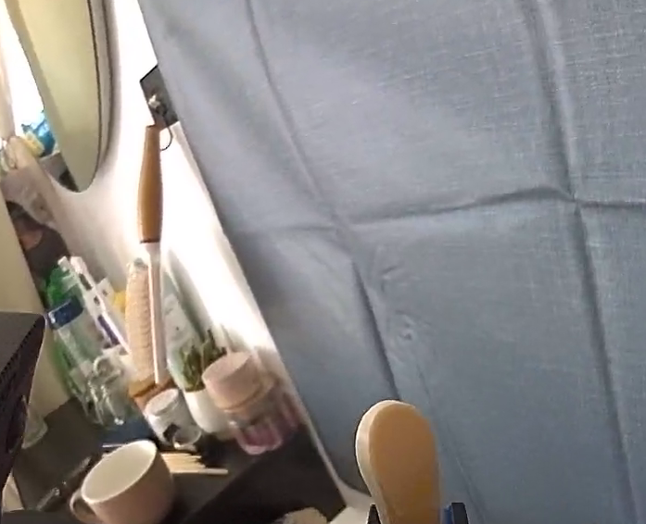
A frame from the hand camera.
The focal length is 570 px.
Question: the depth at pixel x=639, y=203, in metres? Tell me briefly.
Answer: Pixel x=639, y=203 lies at roughly 0.223 metres from the camera.

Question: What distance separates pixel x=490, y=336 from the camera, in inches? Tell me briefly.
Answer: From the lens, pixel x=490, y=336 is about 13.1 inches away.

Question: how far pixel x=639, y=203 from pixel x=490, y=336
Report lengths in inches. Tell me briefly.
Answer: Between pixel x=639, y=203 and pixel x=490, y=336, the distance is 5.4 inches.

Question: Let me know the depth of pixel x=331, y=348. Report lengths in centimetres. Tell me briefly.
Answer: The estimated depth of pixel x=331, y=348 from the camera is 50.1 centimetres.

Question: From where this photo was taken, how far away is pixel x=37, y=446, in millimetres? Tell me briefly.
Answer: Measured from the camera, pixel x=37, y=446 is 919 millimetres away.

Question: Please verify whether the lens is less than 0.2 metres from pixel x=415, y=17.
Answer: no

